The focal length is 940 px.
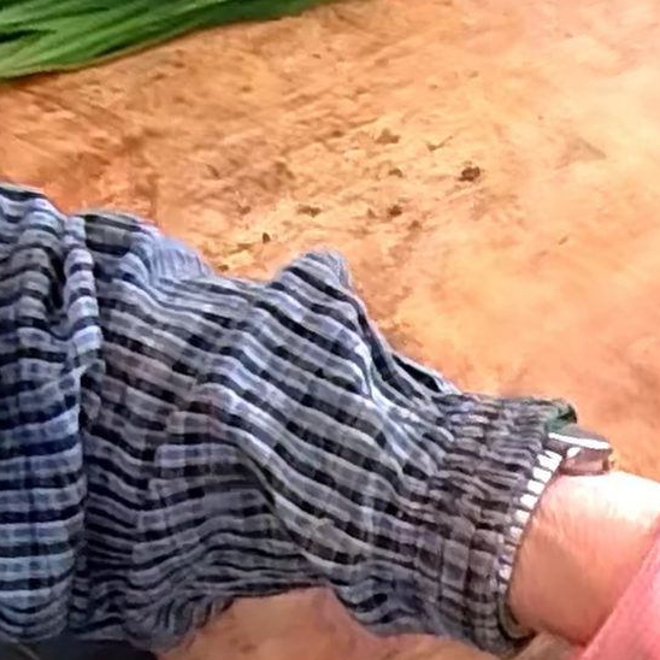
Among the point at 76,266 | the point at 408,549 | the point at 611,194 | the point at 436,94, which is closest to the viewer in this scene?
the point at 408,549

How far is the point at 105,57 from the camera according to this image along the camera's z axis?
0.510 m

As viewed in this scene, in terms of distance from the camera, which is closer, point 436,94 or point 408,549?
point 408,549

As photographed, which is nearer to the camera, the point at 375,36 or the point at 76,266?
the point at 76,266

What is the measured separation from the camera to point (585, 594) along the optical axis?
0.206 metres

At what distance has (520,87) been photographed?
0.472 m

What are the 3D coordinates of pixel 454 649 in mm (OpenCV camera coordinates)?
(42, 105, 305)

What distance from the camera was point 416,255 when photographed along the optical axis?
0.410 meters

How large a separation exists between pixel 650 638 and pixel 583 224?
25.0cm

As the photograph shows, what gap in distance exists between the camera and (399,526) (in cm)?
22.0

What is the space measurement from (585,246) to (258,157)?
0.539ft

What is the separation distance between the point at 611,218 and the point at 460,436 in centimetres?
21.7

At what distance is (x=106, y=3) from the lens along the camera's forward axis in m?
0.514

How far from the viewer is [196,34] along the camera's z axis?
0.515 meters

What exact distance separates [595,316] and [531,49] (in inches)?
7.00

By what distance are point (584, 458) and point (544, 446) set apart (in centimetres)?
1.2

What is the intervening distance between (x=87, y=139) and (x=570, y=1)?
0.863 ft

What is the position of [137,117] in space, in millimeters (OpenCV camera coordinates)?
(-92, -106, 486)

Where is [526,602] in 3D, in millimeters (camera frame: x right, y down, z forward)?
(46, 63, 213)

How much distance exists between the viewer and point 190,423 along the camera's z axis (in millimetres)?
230

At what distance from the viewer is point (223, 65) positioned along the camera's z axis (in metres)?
0.504

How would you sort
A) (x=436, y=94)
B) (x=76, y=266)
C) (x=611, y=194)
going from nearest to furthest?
(x=76, y=266), (x=611, y=194), (x=436, y=94)
